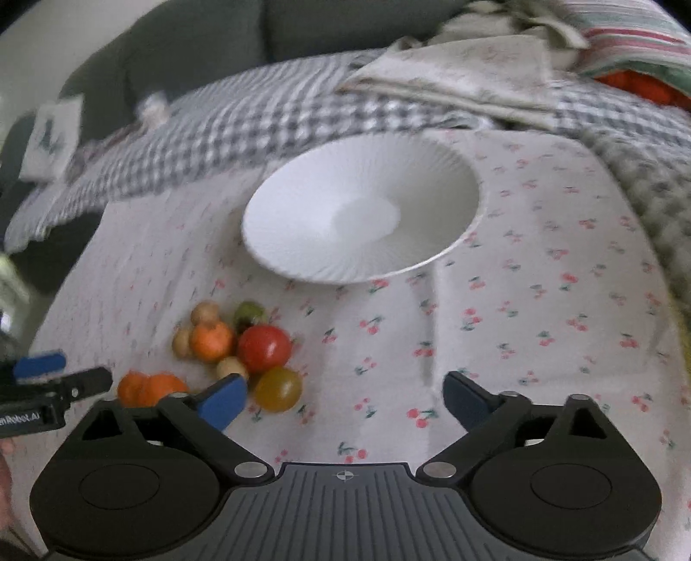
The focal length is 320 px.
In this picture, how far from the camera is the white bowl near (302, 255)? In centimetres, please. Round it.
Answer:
26 centimetres
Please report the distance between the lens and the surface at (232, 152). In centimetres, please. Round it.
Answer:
43 centimetres
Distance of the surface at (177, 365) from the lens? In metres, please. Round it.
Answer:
0.25 metres
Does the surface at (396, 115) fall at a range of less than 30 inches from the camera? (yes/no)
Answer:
Yes
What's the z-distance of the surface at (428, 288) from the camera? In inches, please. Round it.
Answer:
10 inches
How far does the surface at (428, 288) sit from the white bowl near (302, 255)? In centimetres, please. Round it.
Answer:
10 centimetres
